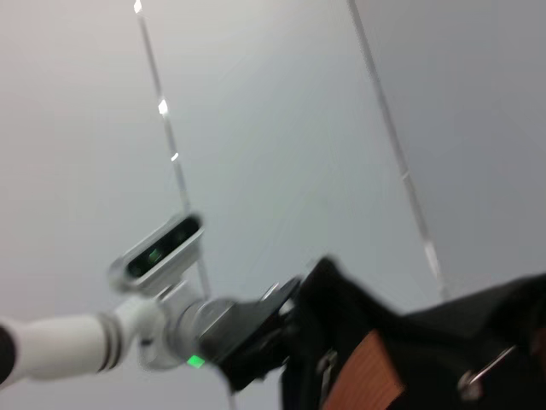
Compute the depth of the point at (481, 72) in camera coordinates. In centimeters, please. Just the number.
78.4

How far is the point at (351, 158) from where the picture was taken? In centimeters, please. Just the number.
95.6

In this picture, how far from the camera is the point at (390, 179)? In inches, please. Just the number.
38.0

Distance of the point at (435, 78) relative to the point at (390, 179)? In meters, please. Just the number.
0.200

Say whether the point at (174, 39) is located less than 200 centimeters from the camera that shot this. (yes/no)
yes

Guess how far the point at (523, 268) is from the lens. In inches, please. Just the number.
31.0

